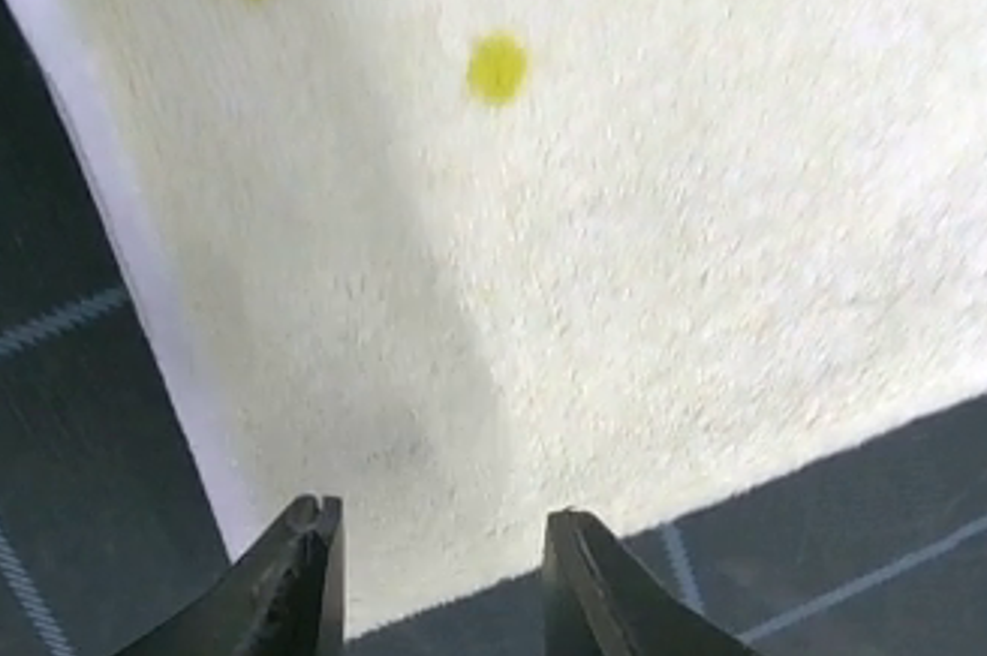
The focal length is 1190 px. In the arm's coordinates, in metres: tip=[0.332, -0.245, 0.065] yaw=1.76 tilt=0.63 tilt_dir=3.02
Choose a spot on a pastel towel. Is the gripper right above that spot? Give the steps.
Pastel towel: pixel (618, 85)
Spot straight below the gripper: (401, 459)
Error right in the picture ~ 0.032 m
Error up in the picture ~ 0.055 m
Picture right, in the arm's axes = (cos(yaw), sin(yaw)) = (cos(1.76), sin(1.76)) = (-0.188, 0.982)
Picture up, in the arm's axes = (-sin(yaw), cos(yaw)) = (-0.982, -0.188)
Move = error right * picture right + error up * picture up = 0.032 * (-0.188, 0.982) + 0.055 * (-0.982, -0.188) = (-0.060, 0.021) m
New position = tip + move = (0.332, -0.245) + (-0.060, 0.021) = (0.272, -0.224) m
Distance to move = sqrt((-0.060)**2 + 0.021**2) = 0.064 m
Lined up (within 0.02 m)? 0.064 >= 0.02, so no
